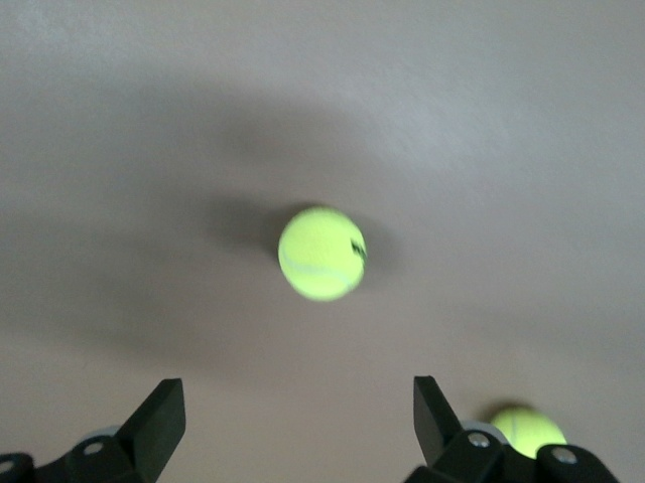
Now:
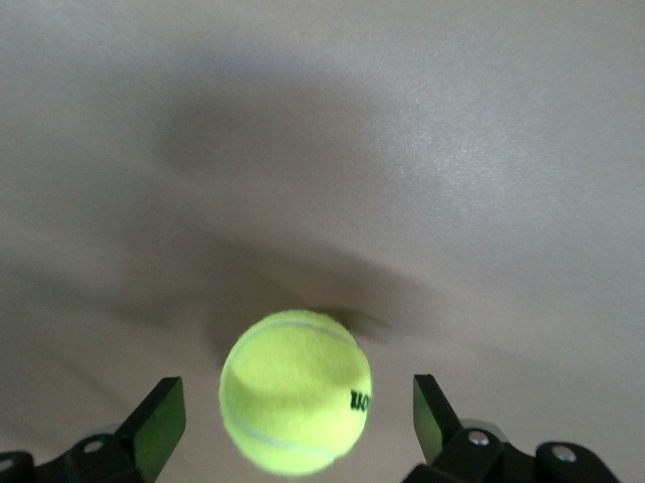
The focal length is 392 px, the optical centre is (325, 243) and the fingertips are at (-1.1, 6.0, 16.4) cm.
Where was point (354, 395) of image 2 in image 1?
[355, 242]
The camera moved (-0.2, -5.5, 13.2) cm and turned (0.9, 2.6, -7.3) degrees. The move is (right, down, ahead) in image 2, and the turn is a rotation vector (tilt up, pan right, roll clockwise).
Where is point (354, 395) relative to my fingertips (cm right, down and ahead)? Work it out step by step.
In image 1: (355, 242)
Lens distortion: small
Corrected for the turn = (355, 242) rotated by (-0.9, -2.6, 7.3) degrees = (337, 251)
Disparity in y = 251 - 395 = -144 px
Pixels from centre = 251 - 243 = 8 px
Depth = (focal length * move down - pixels from centre * move ahead) / disparity = (392 * (-5.5) - 8 * 13.2) / (-144) = (-2156 - 105.6) / (-144) = -2261.6 / (-144) = 15.7 cm
Right of the camera = (x - centre x) * depth / focal length = (354 - 325) * 15.7 / 392 = 1.2 cm
Down from the camera = (y - centre y) * depth / focal length = (395 - 243) * 15.7 / 392 = 6.1 cm
From the fingertips = (right, down, depth) - fingertips = (1.2, 6.1, 15.7) - (-1.1, 6.0, 16.4) = (2.3, 0.1, -0.7) cm
If I closed now, would that point be between the fingertips? maybe
